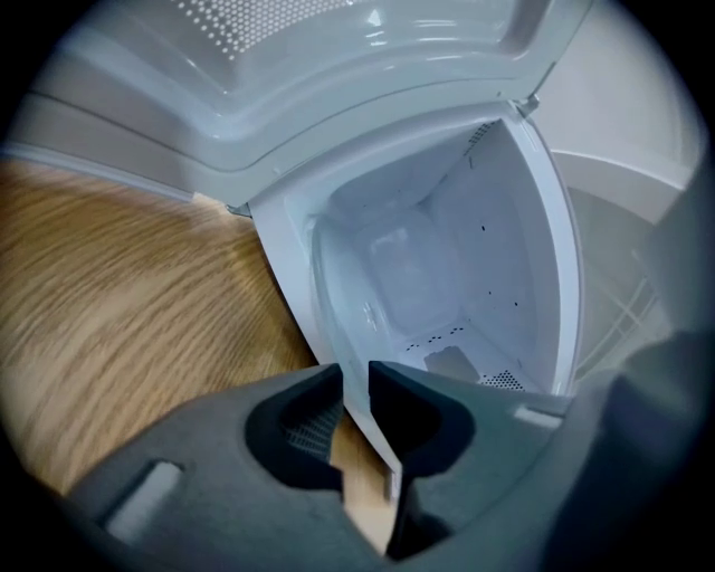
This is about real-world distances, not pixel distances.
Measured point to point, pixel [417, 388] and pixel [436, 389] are 0.8 centimeters apart.
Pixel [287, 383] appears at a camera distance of 7.0 centimeters.
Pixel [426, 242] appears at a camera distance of 33.8 centimeters.
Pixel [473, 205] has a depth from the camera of 17.9 centimeters.
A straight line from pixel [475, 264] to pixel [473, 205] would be 11.1 centimeters long.
